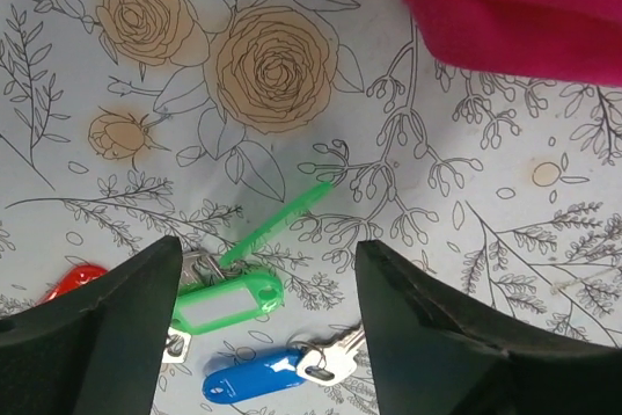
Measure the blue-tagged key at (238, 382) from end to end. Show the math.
Physical size ≈ 4.2 cm
Endpoints: (202, 392), (295, 367)
Size in pixels = sqrt((295 - 202)^2 + (392 - 367)^2) = 96 px
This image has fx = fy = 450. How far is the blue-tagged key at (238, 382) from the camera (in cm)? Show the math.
Depth = focal length * physical size / size in pixels = 450 * 4.2 / 96 = 19.7 cm
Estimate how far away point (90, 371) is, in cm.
7.9
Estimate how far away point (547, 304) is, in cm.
17.4
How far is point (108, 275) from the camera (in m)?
0.11
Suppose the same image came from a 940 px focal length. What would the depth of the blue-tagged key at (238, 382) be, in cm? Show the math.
Depth = focal length * physical size / size in pixels = 940 * 4.2 / 96 = 41.1 cm
